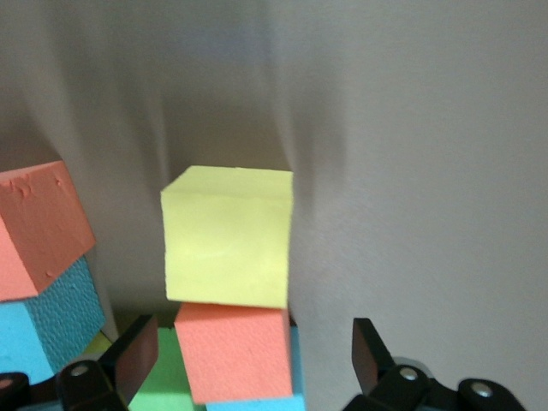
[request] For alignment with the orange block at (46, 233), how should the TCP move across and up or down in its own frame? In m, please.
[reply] 0.119 m to the left, 0.047 m up
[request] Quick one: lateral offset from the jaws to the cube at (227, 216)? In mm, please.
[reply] 13 mm to the left
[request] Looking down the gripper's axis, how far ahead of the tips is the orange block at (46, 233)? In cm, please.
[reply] 2.5 cm
